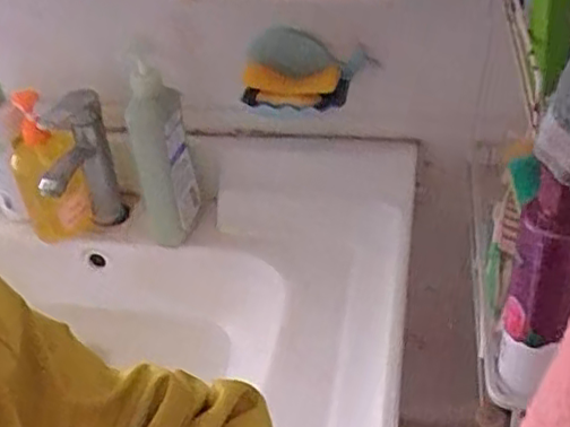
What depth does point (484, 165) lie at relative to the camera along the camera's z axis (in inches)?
32.20

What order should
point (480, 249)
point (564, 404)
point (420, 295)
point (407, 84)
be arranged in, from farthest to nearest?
point (420, 295) > point (407, 84) > point (480, 249) > point (564, 404)

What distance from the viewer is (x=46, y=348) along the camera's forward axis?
11.72 inches

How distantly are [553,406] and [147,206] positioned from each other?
72.2 cm

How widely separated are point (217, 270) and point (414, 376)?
0.419 meters

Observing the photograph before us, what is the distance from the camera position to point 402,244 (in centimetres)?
89.2

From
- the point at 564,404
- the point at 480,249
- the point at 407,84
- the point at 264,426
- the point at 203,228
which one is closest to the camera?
the point at 564,404

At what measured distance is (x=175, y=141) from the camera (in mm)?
873

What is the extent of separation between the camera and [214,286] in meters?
0.952

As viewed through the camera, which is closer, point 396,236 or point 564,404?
point 564,404

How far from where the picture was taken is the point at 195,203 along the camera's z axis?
922 mm

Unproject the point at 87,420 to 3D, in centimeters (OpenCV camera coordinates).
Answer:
(-8.1, 8.5, 29.8)

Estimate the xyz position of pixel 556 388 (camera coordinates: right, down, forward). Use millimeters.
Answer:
(103, 66, 273)

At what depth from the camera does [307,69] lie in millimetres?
973

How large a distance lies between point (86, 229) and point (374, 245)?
1.243 ft

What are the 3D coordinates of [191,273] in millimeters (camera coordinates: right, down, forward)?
(-123, 80, 956)

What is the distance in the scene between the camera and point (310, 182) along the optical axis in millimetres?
952

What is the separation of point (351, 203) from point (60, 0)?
0.427m

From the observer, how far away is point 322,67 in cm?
93.8

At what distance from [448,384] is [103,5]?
2.509 feet

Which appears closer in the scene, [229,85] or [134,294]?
[229,85]

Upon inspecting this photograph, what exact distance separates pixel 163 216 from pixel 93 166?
108 mm
